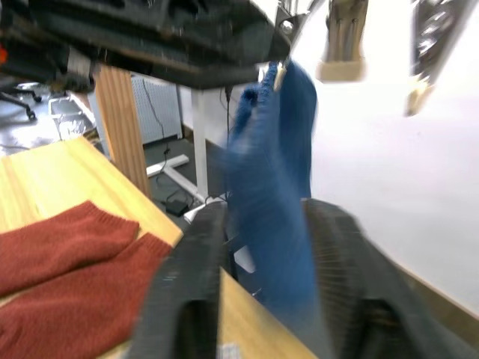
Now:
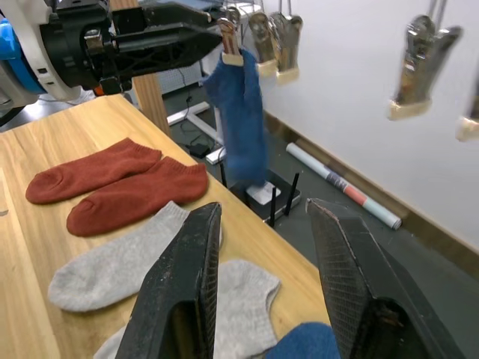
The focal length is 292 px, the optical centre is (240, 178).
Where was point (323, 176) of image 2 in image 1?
hidden
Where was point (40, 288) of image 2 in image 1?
out of view
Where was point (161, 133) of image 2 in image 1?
[139, 194]
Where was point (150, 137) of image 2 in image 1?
[124, 201]
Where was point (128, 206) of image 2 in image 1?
[74, 329]
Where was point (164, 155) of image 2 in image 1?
[143, 231]
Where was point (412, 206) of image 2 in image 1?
[421, 276]
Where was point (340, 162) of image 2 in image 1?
hidden
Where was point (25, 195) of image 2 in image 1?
out of view
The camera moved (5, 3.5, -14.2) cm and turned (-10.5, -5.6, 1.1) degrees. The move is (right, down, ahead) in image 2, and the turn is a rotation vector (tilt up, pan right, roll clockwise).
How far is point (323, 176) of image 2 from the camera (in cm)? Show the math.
Same point in image 1: hidden, so can't triangulate
Estimated depth: about 121.7 cm
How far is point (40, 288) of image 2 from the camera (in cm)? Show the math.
Same point in image 1: out of view, so can't triangulate
Estimated depth: about 30.9 cm
